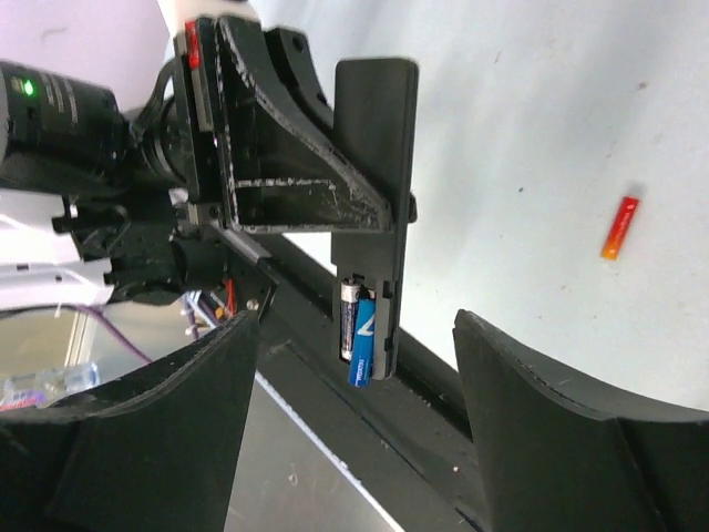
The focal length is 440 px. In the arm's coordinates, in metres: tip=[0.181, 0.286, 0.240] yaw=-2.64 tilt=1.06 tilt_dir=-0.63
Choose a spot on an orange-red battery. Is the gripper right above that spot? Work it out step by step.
Orange-red battery: pixel (622, 228)
Where the gripper would land: (539, 293)
Gap right in the picture ≈ 0.056 m
Gap up in the picture ≈ 0.044 m
Picture right, in the arm's axes = (cos(yaw), sin(yaw)) = (cos(-2.64), sin(-2.64)) = (-0.877, -0.481)
Picture up, in the arm's axes = (-sin(yaw), cos(yaw)) = (0.481, -0.877)
Move = gap right · picture right + gap up · picture up = 0.056 · (-0.877, -0.481) + 0.044 · (0.481, -0.877) = (-0.028, -0.066) m
Goal = tip + move = (0.181, 0.286) + (-0.028, -0.066) = (0.153, 0.220) m
Length of the move = √((-0.028)² + (-0.066)²) = 0.072 m
Lined up (within 0.02 m)? 0.072 ≥ 0.02, so no
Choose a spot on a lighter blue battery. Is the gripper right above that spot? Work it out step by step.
Lighter blue battery: pixel (366, 347)
Where the gripper would land: (539, 293)
Gap right in the picture ≈ -0.035 m
Gap up in the picture ≈ -0.021 m
Picture right, in the arm's axes = (cos(yaw), sin(yaw)) = (cos(-2.64), sin(-2.64)) = (-0.877, -0.481)
Picture up, in the arm's axes = (-sin(yaw), cos(yaw)) = (0.481, -0.877)
Move = gap right · picture right + gap up · picture up = -0.035 · (-0.877, -0.481) + (-0.021) · (0.481, -0.877) = (0.021, 0.035) m
Goal = tip + move = (0.181, 0.286) + (0.021, 0.035) = (0.202, 0.321) m
Length of the move = √(0.021² + 0.035²) = 0.041 m
Lined up (within 0.02 m)? 0.041 ≥ 0.02, so no
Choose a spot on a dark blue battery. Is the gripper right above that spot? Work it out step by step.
Dark blue battery: pixel (349, 317)
Where the gripper would land: (539, 293)
Gap right in the picture ≈ -0.043 m
Gap up in the picture ≈ -0.006 m
Picture right, in the arm's axes = (cos(yaw), sin(yaw)) = (cos(-2.64), sin(-2.64)) = (-0.877, -0.481)
Picture up, in the arm's axes = (-sin(yaw), cos(yaw)) = (0.481, -0.877)
Move = gap right · picture right + gap up · picture up = -0.043 · (-0.877, -0.481) + (-0.006) · (0.481, -0.877) = (0.035, 0.026) m
Goal = tip + move = (0.181, 0.286) + (0.035, 0.026) = (0.216, 0.312) m
Length of the move = √(0.035² + 0.026²) = 0.044 m
Lined up (within 0.02 m)? 0.044 ≥ 0.02, so no
